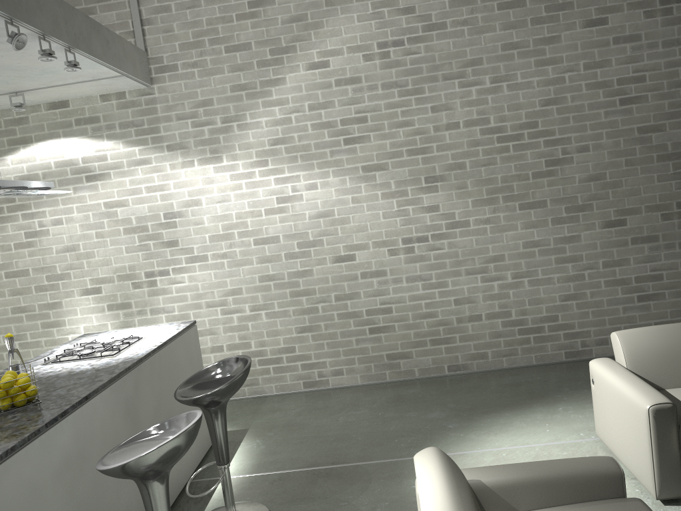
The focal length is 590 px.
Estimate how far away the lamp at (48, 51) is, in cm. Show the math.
Endpoints: (43, 35), (43, 61)
Actual size: about 16.2 cm
Size in the image = 61 - 35 = 26 px
Distance = focal length * actual size / size in the image = 590 * 16.2 / 26 = 367.6 cm
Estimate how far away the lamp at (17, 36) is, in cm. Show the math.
Endpoints: (4, 20), (26, 43)
Actual size: about 18.3 cm
Size in the image = sqrt((26 - 4)^2 + (43 - 20)^2) = 32 px
Distance = focal length * actual size / size in the image = 590 * 18.3 / 32 = 337.4 cm
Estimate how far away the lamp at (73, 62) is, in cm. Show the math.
Endpoints: (70, 49), (70, 72)
Actual size: about 15.4 cm
Size in the image = 72 - 49 = 23 px
Distance = focal length * actual size / size in the image = 590 * 15.4 / 23 = 395.0 cm
